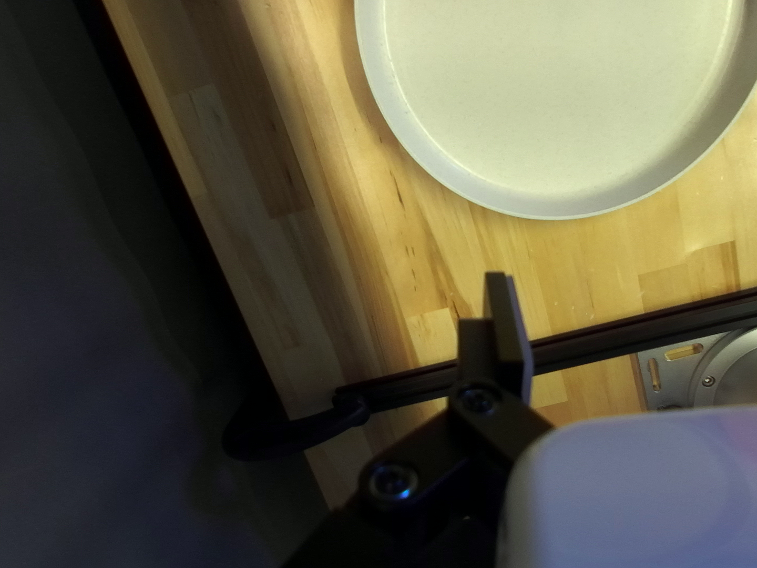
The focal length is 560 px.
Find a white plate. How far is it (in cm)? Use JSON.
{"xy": [558, 101], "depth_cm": 36.1}
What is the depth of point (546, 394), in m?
0.445
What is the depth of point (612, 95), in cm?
36.0
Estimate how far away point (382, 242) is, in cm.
40.3
